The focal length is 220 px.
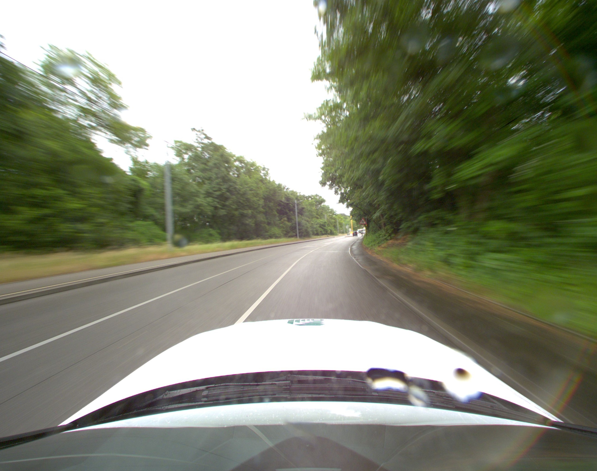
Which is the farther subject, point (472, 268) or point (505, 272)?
point (472, 268)

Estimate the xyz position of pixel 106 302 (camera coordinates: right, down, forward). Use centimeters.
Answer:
(-464, 159, 528)

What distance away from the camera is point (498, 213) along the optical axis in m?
5.43

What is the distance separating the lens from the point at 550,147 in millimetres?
4042

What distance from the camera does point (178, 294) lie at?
590 centimetres

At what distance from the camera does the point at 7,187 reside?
392 inches

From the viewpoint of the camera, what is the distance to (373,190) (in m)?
10.8

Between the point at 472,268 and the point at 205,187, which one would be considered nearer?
the point at 472,268

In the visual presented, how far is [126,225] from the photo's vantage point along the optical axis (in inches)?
708

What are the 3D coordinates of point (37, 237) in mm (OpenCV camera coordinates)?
(-14120, 175, 11908)

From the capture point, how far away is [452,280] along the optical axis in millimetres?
5621

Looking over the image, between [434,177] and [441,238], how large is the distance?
2.17 m

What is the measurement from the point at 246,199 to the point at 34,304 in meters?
31.7

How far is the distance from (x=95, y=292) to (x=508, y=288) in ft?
32.1

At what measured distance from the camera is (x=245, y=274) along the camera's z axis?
8757mm

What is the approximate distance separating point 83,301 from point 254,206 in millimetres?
34229

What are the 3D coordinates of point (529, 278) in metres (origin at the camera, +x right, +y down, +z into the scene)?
(4.60, 0.89, 4.53)

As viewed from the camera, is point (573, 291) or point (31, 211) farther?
point (31, 211)

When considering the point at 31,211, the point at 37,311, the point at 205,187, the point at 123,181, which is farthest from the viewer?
the point at 205,187

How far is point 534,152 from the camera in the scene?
15.5 feet

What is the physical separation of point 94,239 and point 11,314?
11.8 meters

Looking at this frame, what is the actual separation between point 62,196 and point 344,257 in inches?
625

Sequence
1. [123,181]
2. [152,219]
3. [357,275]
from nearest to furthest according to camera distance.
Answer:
[357,275] < [123,181] < [152,219]
